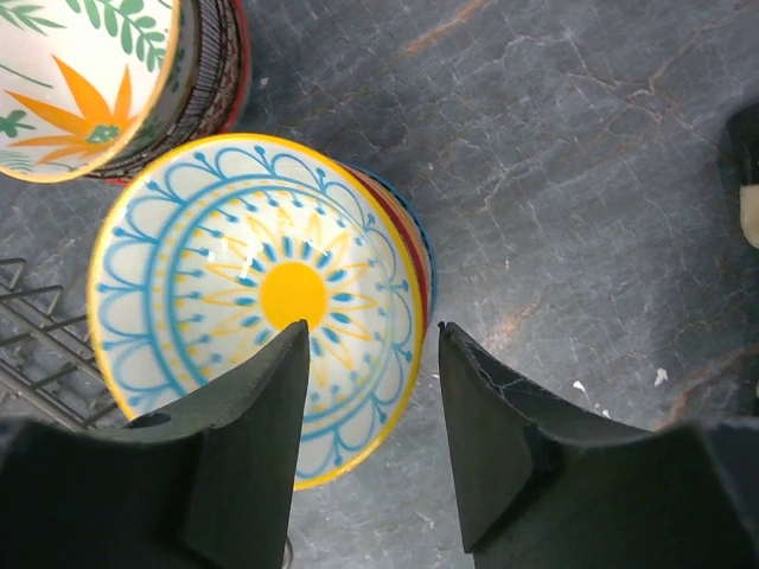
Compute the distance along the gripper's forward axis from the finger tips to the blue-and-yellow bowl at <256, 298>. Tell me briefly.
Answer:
Still 0.039 m.
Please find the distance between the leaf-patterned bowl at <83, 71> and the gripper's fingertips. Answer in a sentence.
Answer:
That's about 0.190 m.
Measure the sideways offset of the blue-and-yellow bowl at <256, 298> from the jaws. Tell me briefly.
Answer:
0.050 m to the left or so.
